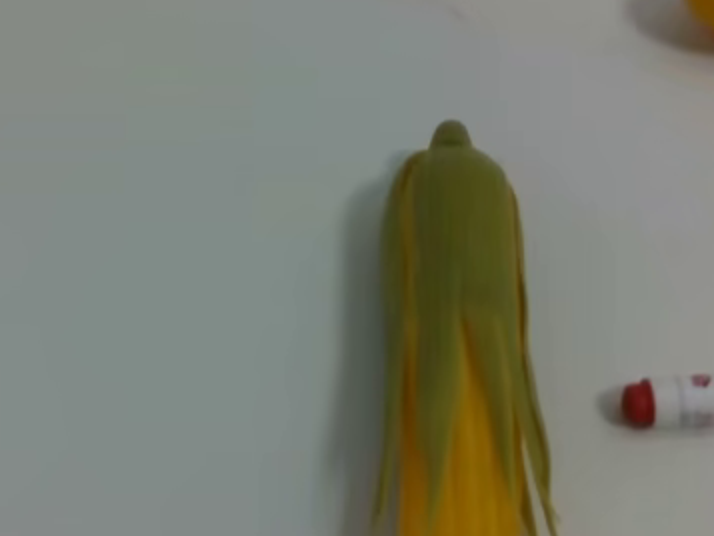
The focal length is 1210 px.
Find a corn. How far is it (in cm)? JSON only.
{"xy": [457, 413], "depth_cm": 35.8}
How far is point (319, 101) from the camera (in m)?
0.507
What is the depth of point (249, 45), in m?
0.533
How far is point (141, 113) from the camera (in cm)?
50.8
